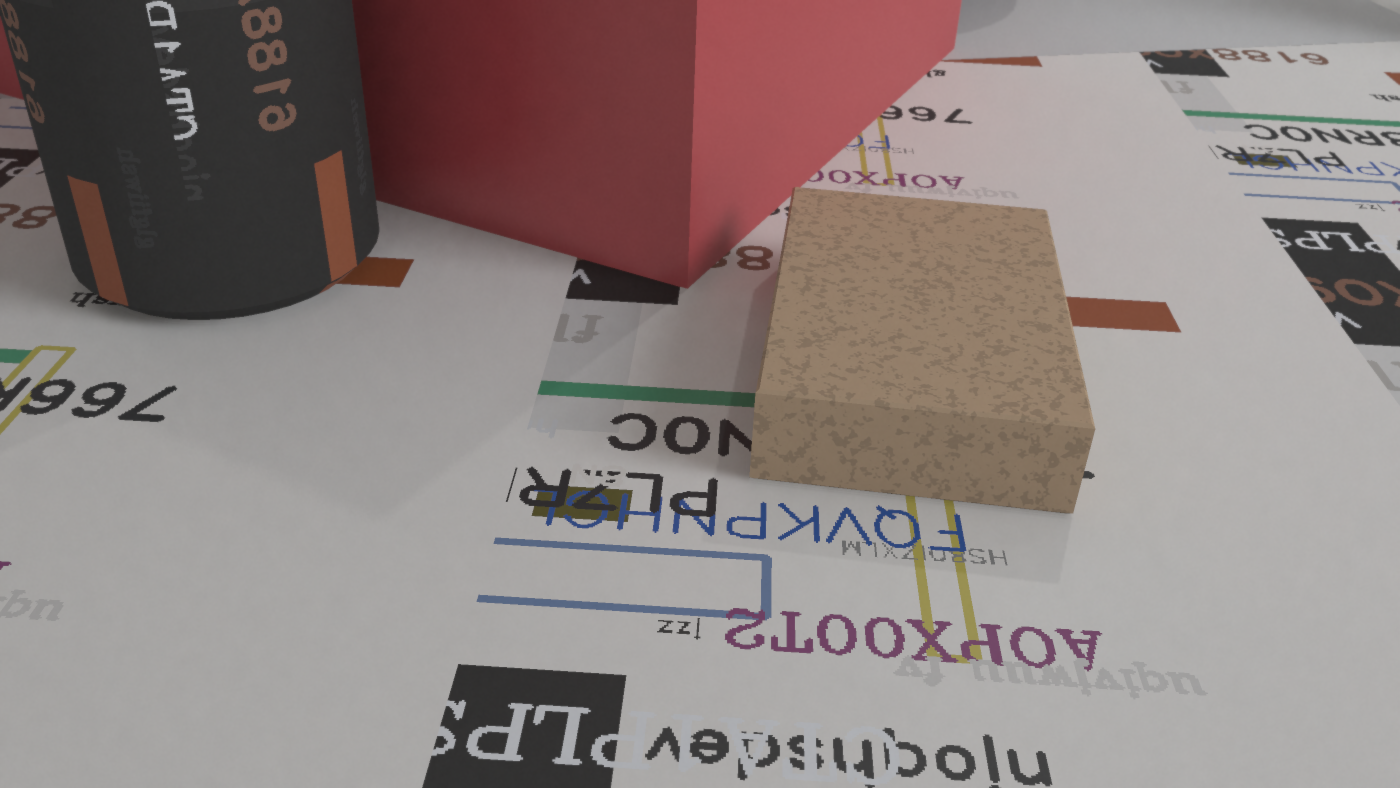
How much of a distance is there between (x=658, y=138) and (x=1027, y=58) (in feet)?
0.896

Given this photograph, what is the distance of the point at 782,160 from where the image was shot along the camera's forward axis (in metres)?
0.407

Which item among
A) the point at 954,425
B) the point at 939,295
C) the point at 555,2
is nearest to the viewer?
the point at 954,425

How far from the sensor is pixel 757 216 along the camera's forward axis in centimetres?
40.1

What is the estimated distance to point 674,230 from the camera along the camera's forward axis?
0.359 meters

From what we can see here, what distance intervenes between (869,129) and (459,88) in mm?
175

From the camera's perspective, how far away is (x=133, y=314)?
1.129ft

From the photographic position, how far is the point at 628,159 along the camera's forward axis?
1.161 ft

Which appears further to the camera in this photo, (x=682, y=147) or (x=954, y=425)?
(x=682, y=147)

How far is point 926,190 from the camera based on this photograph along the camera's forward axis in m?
0.432

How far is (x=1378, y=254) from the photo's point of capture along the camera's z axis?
403mm

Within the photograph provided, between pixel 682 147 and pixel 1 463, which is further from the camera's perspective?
pixel 682 147

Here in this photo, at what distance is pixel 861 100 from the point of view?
46.3 centimetres

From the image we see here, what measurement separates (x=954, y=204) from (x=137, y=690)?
24.9 centimetres

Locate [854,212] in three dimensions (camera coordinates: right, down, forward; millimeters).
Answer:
(45, -52, 356)

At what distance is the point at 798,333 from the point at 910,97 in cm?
24.3

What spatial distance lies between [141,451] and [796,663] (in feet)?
0.538

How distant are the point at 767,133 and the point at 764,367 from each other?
12.8cm

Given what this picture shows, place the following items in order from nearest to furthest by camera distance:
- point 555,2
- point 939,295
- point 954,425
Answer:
point 954,425, point 939,295, point 555,2

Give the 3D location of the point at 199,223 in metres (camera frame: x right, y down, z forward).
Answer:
(-0.130, -0.044, 0.321)

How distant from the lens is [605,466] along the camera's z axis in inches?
11.58

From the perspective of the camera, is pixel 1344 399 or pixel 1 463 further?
pixel 1344 399

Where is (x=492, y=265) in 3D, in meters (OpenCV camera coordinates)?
(-0.063, -0.039, 0.375)
